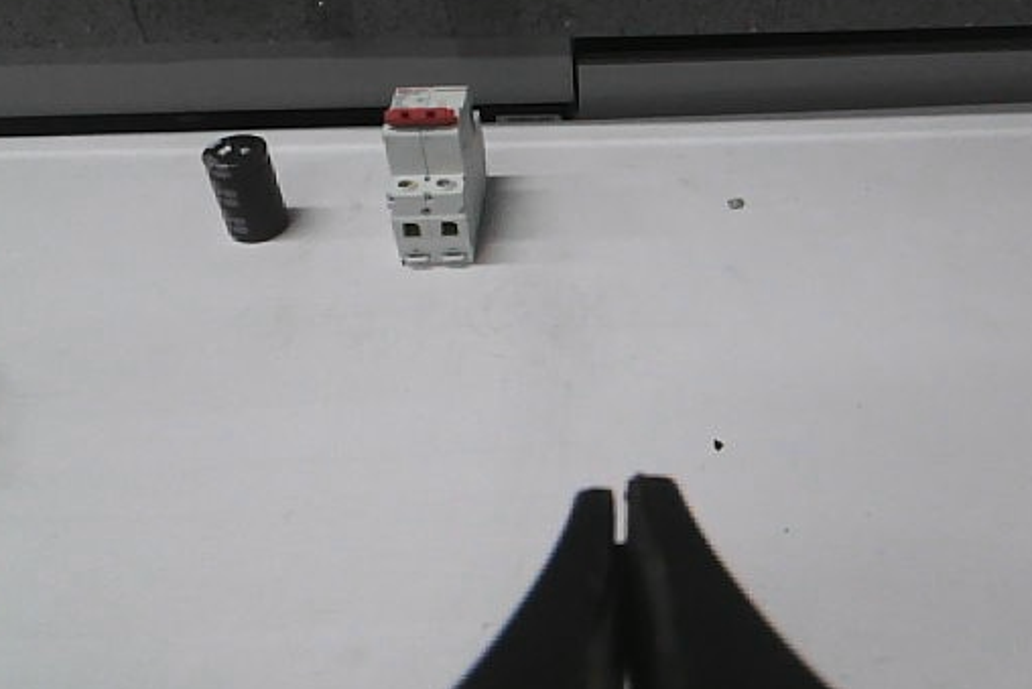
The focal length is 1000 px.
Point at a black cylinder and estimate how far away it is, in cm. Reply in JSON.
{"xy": [238, 159], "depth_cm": 47.4}
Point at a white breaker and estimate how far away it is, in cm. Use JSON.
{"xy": [431, 129], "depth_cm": 45.6}
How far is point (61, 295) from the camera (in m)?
0.474
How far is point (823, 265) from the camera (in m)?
0.473
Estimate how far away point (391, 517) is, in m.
0.366
